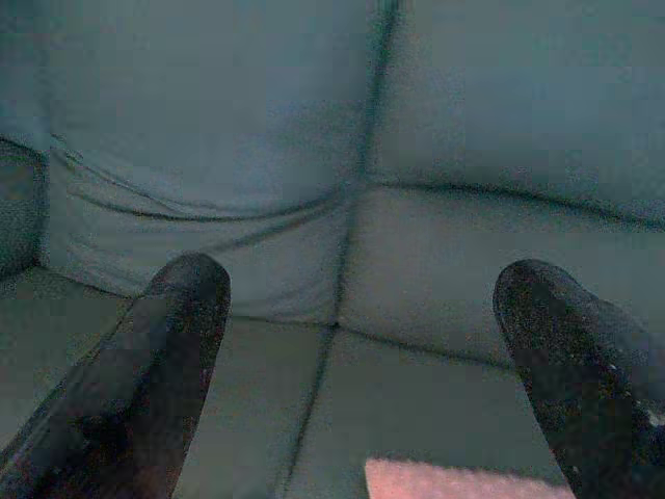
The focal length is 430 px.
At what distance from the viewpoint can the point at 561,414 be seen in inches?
2.93

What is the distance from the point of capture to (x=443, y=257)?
56.6 centimetres

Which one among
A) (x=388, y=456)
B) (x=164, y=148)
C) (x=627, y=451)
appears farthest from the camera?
(x=164, y=148)

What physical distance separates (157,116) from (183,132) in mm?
38

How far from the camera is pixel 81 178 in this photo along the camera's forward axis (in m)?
0.585

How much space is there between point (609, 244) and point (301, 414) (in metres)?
0.449

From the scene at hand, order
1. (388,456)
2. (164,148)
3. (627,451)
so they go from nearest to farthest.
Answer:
(627,451), (388,456), (164,148)

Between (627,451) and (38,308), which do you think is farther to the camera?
(38,308)

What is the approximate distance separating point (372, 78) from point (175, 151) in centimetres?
27.5

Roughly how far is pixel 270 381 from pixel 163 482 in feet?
1.496

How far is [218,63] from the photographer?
50.8 cm

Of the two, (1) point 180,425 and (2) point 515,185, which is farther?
(2) point 515,185

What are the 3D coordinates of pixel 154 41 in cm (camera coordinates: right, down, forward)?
(-22.3, -25.7, 50.7)

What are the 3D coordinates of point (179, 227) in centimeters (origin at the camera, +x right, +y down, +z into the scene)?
(-21.6, -3.3, 57.6)

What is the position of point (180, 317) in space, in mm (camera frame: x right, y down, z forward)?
(-27, 12, 72)

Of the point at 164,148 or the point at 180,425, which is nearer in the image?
the point at 180,425

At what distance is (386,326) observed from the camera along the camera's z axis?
1.948 ft

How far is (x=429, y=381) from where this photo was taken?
0.528m

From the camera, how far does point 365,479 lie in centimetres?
41.4

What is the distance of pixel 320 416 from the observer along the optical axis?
0.474 metres

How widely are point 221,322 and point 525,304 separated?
0.068m

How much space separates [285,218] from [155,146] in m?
0.196

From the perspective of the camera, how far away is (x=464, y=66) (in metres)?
0.503
